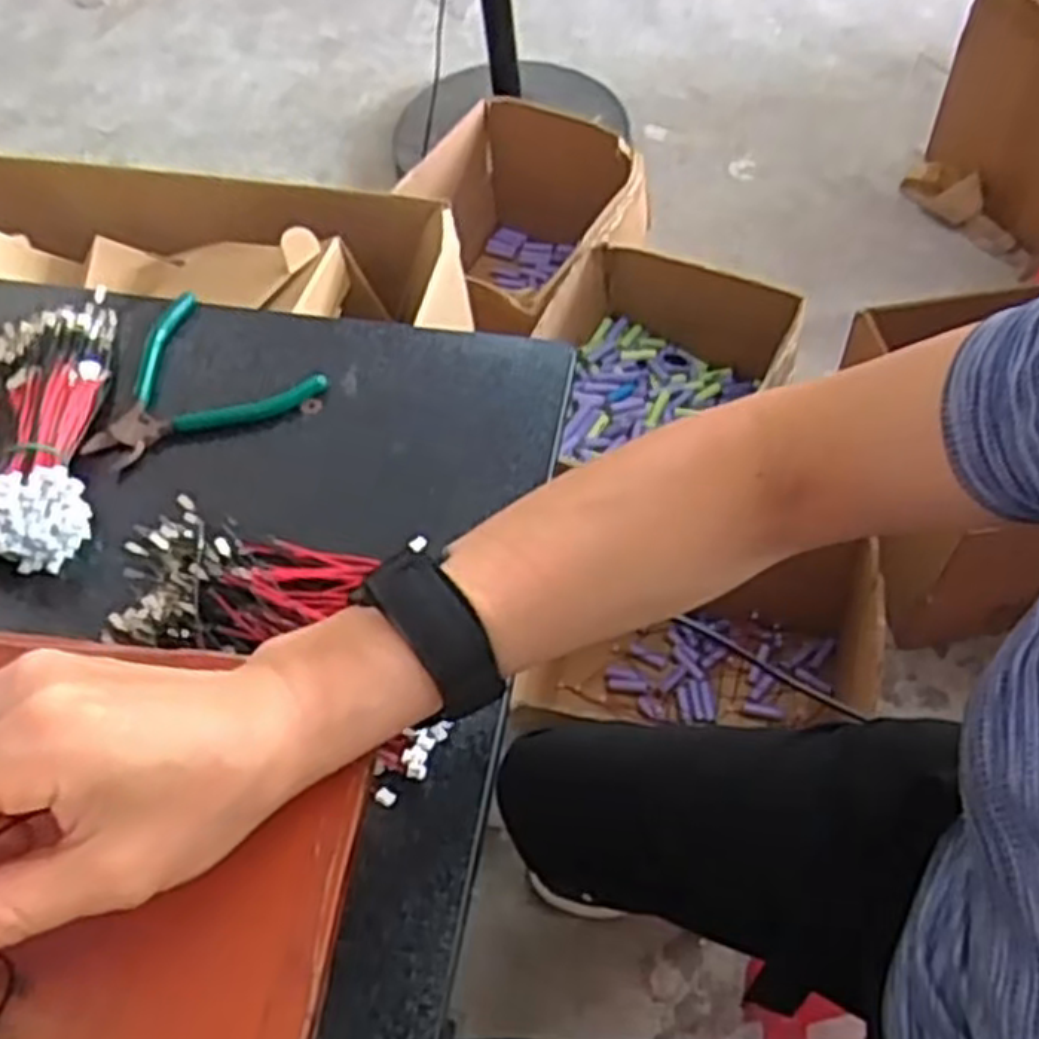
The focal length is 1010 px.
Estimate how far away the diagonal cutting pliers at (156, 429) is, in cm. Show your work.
Opposite edges: (189, 293), (89, 458)
Actual span parallel to the image plane ≈ 10.7 cm
Apparent span = √((189 − 89)² + (458 − 293)²) = 193 px
Depth = focal length × actual span / apparent span = 1010 × 10.7 / 193 = 56.0 cm
